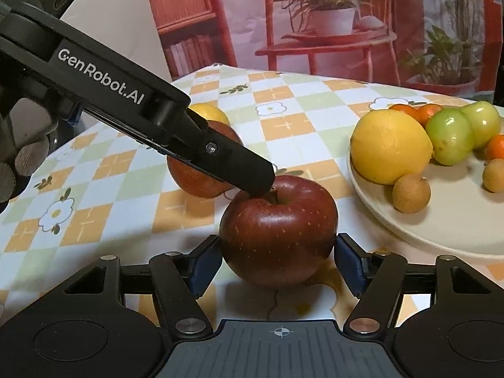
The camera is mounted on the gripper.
1. To put the lemon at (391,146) where the dark apple at (194,181) is, should it go right or left in the photo?
Left.
2. How does the dark apple at (194,181) compare with the red apple at (277,237) in distance from the camera? Answer closer or farther.
Farther.
3. To get to the plate at (466,221) in this view, which way must the red apple at (277,237) slide, left or right?
Right.
4. would the red apple at (277,237) travel farther from the camera or closer to it on its way to the lemon?
Farther.
5. Check this for me: is the red apple at (277,237) narrower than 3 cm?
No.
6. Is the red apple at (277,237) closer to the camera or farther from it than the plate at (466,221)?
Closer.
7. To bring the lemon over to the red apple at (277,237), does the robot need to move it down or up in the image?
Down.
8. Starting at the lemon in the picture, would you move down or up to reach the plate at (466,221)?
Down.
